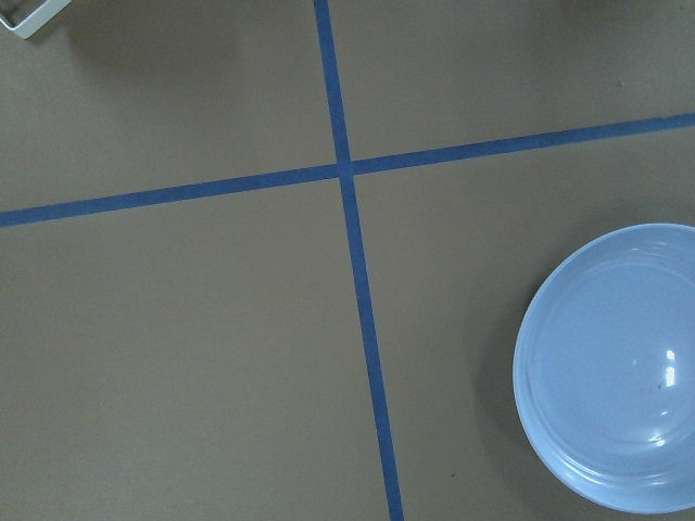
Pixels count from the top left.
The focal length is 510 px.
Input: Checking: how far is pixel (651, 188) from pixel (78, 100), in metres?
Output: 0.409
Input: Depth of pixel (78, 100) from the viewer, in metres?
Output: 0.345
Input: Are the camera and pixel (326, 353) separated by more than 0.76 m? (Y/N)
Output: N
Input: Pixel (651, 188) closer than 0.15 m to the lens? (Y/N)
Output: N
